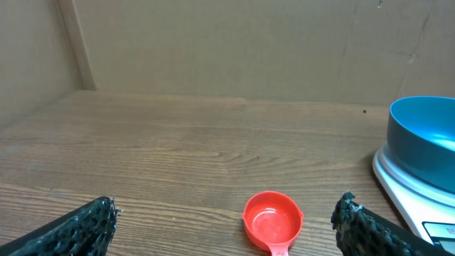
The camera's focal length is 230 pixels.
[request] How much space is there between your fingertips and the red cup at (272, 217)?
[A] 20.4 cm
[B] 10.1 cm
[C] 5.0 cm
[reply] A
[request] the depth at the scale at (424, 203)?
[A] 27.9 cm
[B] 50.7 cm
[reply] A
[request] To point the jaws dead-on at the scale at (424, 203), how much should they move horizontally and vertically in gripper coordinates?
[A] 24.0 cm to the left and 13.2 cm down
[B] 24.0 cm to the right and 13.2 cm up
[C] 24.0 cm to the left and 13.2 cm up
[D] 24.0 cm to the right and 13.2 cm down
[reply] D
